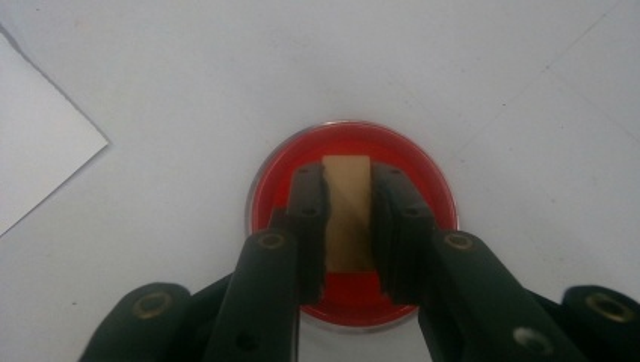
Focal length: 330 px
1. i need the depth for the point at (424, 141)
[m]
0.147 metres from the camera.
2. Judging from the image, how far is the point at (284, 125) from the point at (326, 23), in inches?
2.4 inches
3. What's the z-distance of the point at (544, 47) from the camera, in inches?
I'd say 6.6 inches.
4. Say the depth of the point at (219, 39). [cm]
I'd estimate 15.7 centimetres.
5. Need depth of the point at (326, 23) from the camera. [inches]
Somewhere near 6.4 inches.
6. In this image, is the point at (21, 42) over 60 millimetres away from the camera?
Yes.
